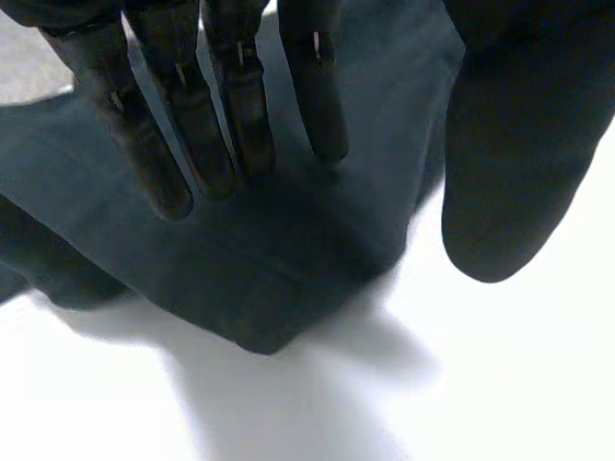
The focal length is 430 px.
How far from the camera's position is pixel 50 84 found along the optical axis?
680 mm

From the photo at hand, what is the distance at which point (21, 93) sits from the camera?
2.164 ft

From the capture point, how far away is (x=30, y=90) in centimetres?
66.5

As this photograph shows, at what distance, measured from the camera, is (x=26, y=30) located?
0.639 m
